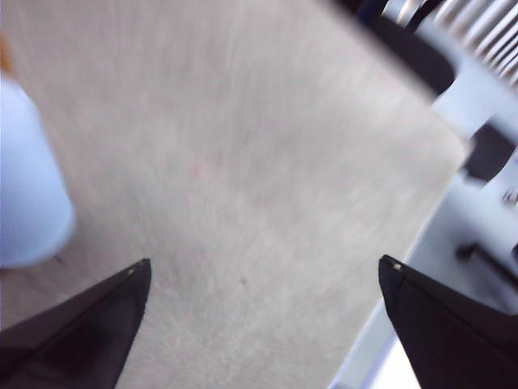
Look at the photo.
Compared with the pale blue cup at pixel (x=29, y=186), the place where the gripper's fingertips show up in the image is lower.
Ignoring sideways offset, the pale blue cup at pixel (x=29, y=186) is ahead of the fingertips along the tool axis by 108 mm.
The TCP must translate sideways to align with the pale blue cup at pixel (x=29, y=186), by 150 mm left.
